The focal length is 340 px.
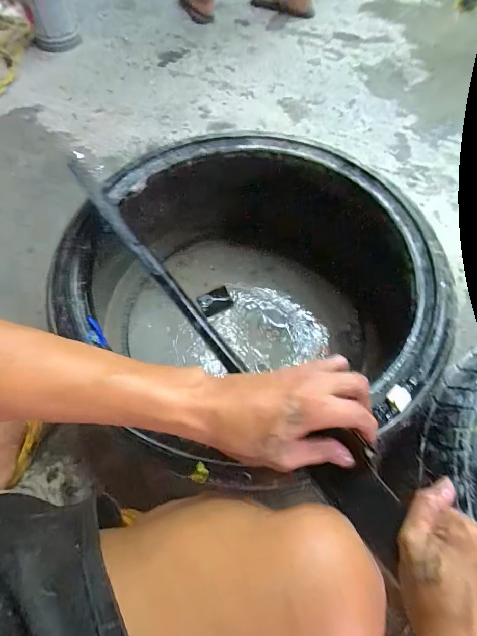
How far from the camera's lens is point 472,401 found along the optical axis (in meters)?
0.455

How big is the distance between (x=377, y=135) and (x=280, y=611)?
1245mm

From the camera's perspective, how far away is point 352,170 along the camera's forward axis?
24.95 inches

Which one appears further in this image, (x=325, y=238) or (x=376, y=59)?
(x=376, y=59)

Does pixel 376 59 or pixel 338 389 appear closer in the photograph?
pixel 338 389

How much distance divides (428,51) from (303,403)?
1825 millimetres

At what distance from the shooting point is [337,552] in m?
0.220

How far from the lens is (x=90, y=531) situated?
298 mm

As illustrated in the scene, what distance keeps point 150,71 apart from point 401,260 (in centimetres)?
112.3

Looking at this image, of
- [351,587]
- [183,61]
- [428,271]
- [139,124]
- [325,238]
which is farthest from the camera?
[183,61]

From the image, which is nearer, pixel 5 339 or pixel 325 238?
pixel 5 339

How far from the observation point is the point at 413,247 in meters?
0.547

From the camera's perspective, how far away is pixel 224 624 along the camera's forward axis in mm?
201

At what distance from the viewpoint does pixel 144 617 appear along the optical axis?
213mm

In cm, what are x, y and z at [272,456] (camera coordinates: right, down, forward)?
(2.5, 10.3, 25.1)

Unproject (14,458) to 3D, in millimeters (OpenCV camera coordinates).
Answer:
(-365, 228, 551)

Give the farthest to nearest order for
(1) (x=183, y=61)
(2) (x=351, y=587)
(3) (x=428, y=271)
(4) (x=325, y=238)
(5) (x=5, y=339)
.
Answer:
(1) (x=183, y=61)
(4) (x=325, y=238)
(3) (x=428, y=271)
(5) (x=5, y=339)
(2) (x=351, y=587)

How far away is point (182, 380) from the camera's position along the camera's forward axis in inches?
10.47

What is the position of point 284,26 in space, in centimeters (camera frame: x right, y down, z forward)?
(18.7, -118.2, 137.4)

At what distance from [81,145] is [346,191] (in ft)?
2.693

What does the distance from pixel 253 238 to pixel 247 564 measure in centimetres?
69.5

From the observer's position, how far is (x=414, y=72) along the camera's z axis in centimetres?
126.4

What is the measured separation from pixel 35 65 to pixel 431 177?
4.470ft
